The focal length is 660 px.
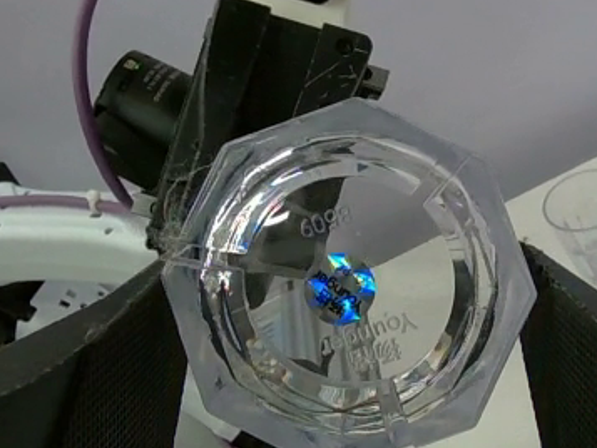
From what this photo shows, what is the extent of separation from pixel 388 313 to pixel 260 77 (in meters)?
0.15

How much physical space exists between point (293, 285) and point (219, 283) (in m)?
0.01

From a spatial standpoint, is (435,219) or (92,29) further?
(92,29)

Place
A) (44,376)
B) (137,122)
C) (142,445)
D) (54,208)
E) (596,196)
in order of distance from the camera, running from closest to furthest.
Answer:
1. (44,376)
2. (142,445)
3. (137,122)
4. (54,208)
5. (596,196)

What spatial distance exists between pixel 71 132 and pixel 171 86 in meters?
0.47

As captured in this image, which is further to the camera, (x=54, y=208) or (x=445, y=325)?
(x=54, y=208)

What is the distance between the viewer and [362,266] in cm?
12.7

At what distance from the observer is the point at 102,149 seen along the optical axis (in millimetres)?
356

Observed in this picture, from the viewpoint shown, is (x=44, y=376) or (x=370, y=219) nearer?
(x=44, y=376)

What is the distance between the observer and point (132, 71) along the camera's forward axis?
0.34 m

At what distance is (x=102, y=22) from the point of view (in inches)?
27.19

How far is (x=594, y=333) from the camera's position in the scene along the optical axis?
0.10 m

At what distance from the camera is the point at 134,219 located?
0.44 m

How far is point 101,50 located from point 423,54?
355 millimetres

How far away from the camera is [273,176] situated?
0.12 metres

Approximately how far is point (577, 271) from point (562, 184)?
0.316ft

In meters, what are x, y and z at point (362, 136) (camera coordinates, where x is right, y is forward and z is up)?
(0.012, 0.121, 0.016)

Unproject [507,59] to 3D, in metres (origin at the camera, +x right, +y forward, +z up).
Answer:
(0.247, 0.740, 0.194)

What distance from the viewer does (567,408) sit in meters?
0.11

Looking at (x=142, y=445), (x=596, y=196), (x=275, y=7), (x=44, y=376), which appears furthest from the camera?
(x=596, y=196)

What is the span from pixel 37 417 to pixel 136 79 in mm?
282

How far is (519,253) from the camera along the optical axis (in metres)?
0.12

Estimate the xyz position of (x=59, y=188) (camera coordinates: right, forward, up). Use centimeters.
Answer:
(-28.3, 80.7, 4.4)
